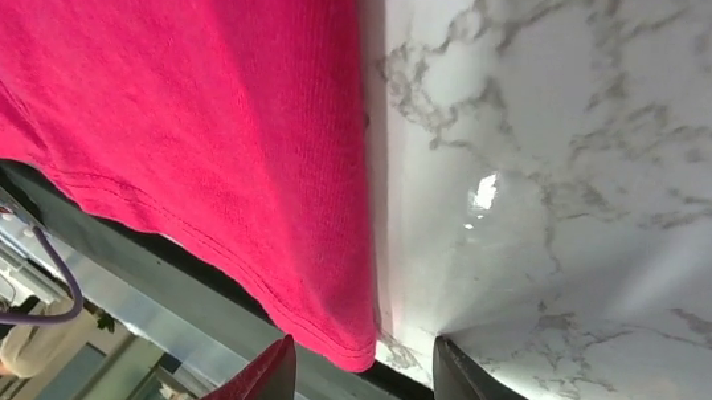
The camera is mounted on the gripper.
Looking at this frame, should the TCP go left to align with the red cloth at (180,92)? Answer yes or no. yes
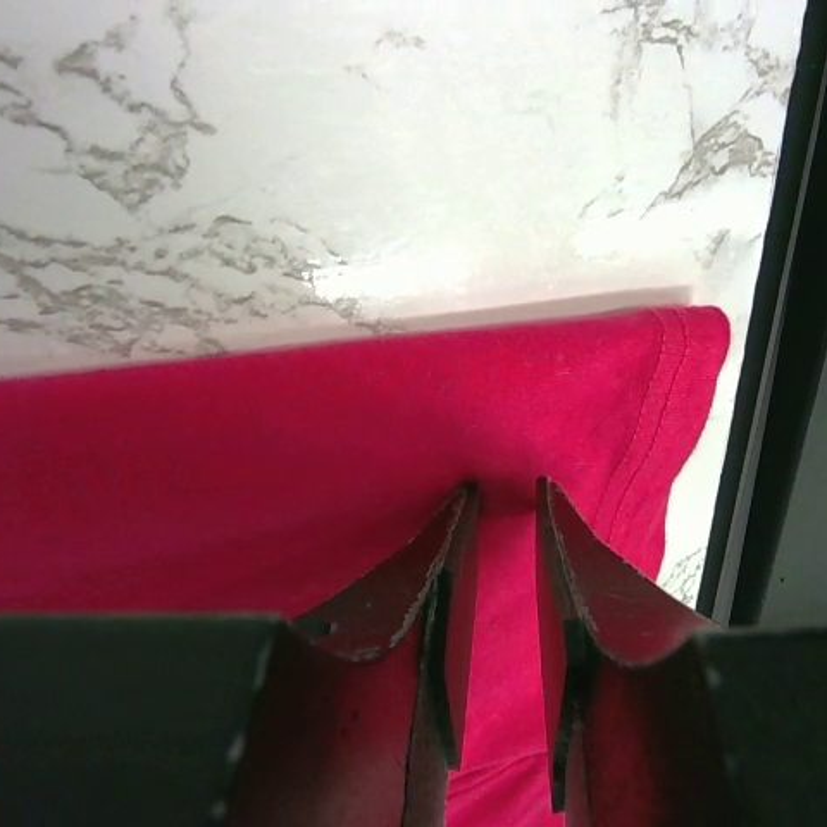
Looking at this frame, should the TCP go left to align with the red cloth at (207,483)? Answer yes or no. yes
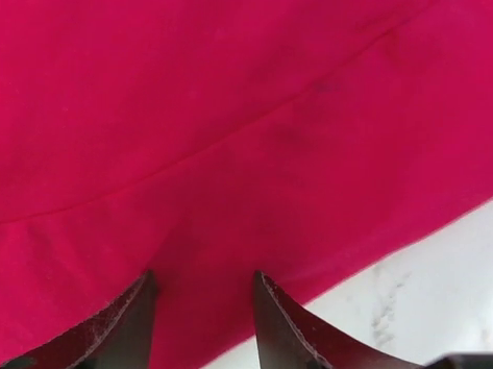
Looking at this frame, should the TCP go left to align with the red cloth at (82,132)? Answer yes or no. yes
